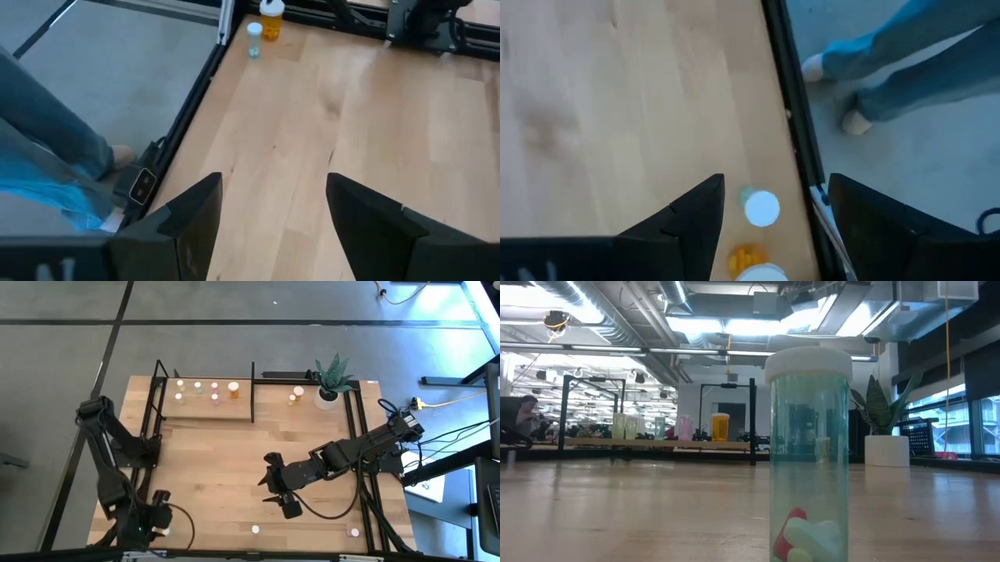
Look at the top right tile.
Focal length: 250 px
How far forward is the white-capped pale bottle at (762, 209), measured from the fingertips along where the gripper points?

2.5 inches

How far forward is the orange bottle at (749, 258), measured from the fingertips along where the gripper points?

3.4 inches

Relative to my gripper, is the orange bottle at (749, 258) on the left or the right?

left

